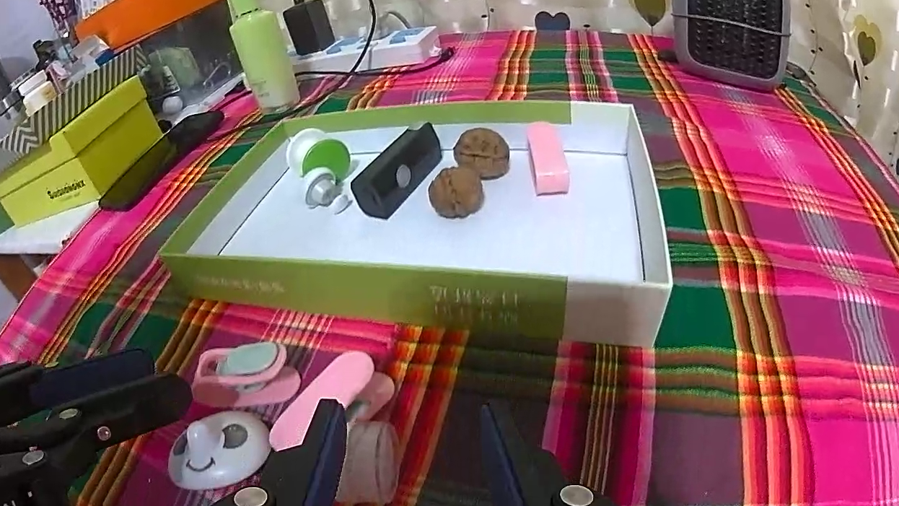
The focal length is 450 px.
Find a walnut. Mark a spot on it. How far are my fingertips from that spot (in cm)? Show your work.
Where the fingertips would meet: pixel (411, 423), depth ≈ 12.9 cm
Walnut: pixel (457, 189), depth ≈ 21.3 cm
Ahead = object depth - fingertip depth = 21.3 - 12.9 = 8.4 cm
Right of the fingertips ≈ 2.3 cm
Down from the fingertips ≈ -9.2 cm
Distance = sqrt(ahead^2 + right^2 + down^2) = sqrt(8.4^2 + 2.3^2 + (-9.2)^2) = 12.7 cm
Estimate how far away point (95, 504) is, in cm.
15.5
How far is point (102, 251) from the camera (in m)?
0.315
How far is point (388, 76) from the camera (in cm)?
41.7
